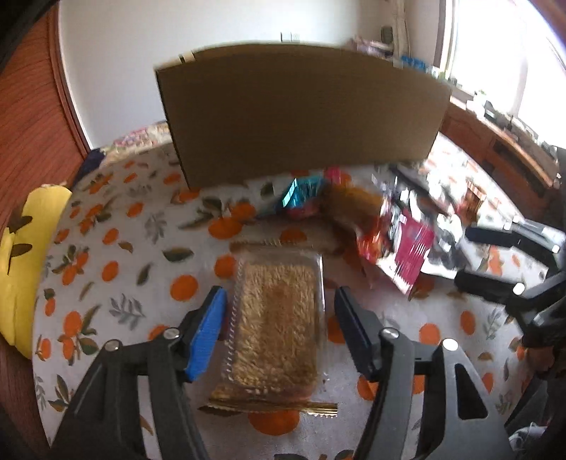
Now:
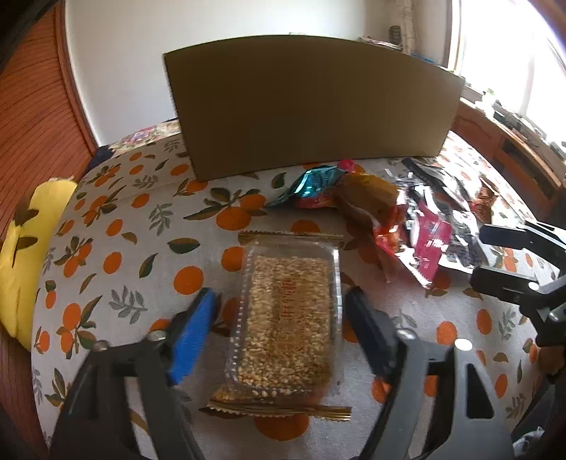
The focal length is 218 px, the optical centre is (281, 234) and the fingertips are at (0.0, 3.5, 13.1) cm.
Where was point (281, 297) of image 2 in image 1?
[270, 303]
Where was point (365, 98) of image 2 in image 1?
[353, 108]
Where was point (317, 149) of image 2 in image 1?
[306, 156]
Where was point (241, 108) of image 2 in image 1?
[231, 120]
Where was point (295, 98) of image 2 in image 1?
[284, 109]
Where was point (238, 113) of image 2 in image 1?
[228, 125]
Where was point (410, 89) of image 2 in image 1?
[398, 97]
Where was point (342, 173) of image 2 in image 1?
[328, 185]
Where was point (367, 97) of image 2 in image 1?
[354, 107]
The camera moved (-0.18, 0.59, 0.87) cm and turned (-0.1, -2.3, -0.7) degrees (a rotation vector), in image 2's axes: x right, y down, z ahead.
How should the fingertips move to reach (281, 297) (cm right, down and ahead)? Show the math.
Match in image 1: (270, 303)
Lens distortion: small
With the camera's turn undone = (270, 303) rotated by (0.1, 2.3, 0.7) degrees = (278, 302)
Parallax in y = 302 − 297 = 5 px, too small to triangulate
Depth by eye ≈ 10.1 cm
Right of the camera = (x − centre x) × depth ÷ focal length = (281 − 281) × 10.1 ÷ 218 = 0.0 cm
Down from the camera = (y − centre y) × depth ÷ focal length = (297 − 234) × 10.1 ÷ 218 = 2.9 cm
Offset = (right, down, depth) − fingertips = (0.0, 2.9, 10.1) − (0.0, 3.5, 13.1) = (0.0, -0.6, -3.0) cm
Would closing now pinch that exact spot? maybe
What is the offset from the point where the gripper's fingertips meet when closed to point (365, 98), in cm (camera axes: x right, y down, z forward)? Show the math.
Match in image 1: (353, 108)
Lens distortion: too large to triangulate
Depth by eye ≈ 15.2 cm
Right of the camera ≈ 7.3 cm
Down from the camera ≈ -11.8 cm
Offset = (right, down, depth) − fingertips = (7.3, -11.8, 15.2) − (0.0, 3.5, 13.1) = (7.3, -15.3, 2.1) cm
Would closing now pinch that exact spot? no
